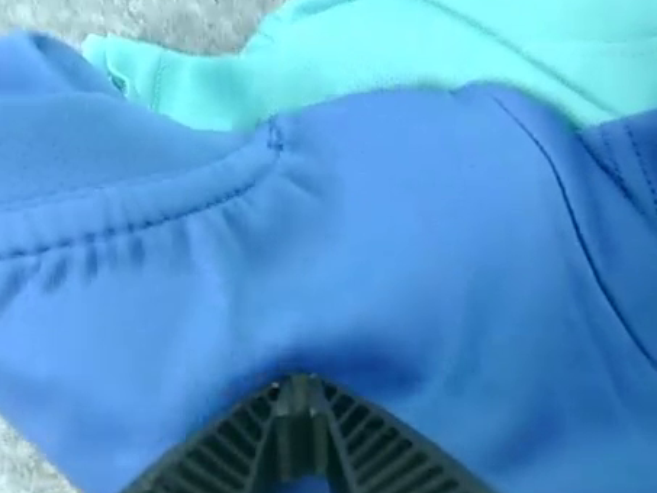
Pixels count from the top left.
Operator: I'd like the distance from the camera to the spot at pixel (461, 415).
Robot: About 13.1 cm
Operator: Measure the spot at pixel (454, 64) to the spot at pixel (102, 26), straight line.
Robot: About 12.4 cm
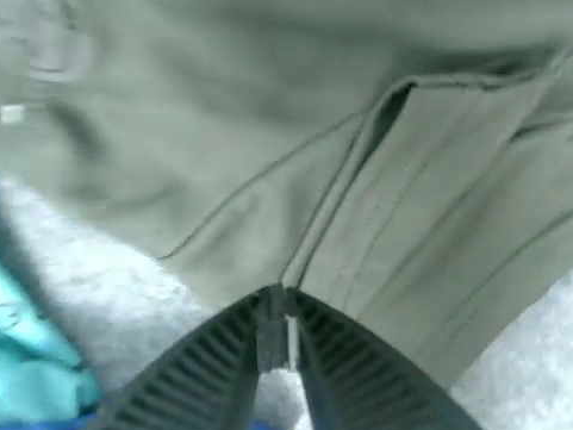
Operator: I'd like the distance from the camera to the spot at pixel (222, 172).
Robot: About 18.0 cm
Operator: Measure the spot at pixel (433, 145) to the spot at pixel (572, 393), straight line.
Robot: About 12.6 cm
